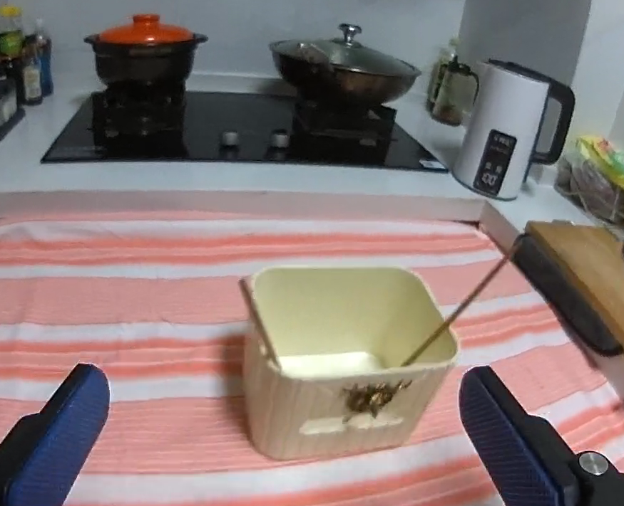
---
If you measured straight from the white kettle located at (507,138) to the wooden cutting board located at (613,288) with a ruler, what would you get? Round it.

~32 centimetres

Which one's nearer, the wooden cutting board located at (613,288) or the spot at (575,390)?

The spot at (575,390)

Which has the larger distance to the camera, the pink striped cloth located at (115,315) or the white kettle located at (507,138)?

The white kettle

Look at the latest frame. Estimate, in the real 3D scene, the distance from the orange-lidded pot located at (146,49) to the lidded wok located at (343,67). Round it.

~36 centimetres

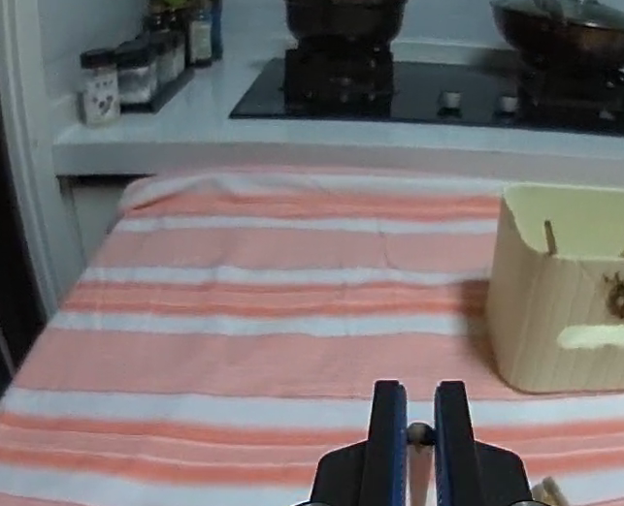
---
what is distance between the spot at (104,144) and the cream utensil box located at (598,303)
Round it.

~66 centimetres

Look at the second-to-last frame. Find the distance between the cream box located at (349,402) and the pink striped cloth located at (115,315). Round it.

~29 centimetres

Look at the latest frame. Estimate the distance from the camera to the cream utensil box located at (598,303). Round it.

~39 centimetres

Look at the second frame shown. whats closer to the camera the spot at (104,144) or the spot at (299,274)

The spot at (299,274)

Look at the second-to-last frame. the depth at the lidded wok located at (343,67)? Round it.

~75 centimetres

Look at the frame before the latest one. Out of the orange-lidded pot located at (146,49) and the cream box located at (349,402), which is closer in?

The cream box

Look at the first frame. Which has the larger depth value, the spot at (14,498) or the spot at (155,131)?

The spot at (155,131)

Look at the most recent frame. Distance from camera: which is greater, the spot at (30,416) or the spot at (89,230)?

The spot at (89,230)

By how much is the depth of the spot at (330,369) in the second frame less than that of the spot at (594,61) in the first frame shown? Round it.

28 centimetres

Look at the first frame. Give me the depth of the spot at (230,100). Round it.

~99 centimetres

